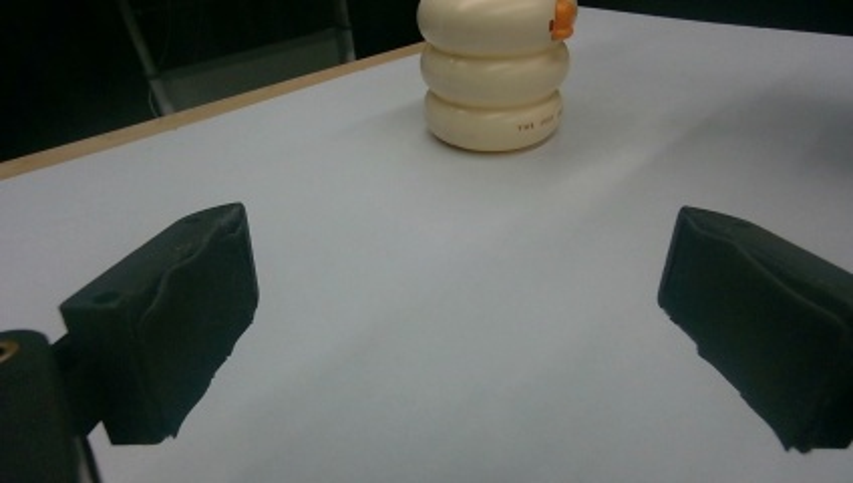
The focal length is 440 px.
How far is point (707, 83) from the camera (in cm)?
40.8
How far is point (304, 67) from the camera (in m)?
1.849
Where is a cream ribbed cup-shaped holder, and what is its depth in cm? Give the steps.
Pixel: (495, 53)
Endpoints: (423, 75), (564, 75)
Size in the image = 564 - 423 = 141 px
Physical size ~ 9.4 cm
Distance from the camera = focal length * physical size / size in the image = 440 * 9.4 / 141 = 29.3 cm
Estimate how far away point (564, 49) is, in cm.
28.7
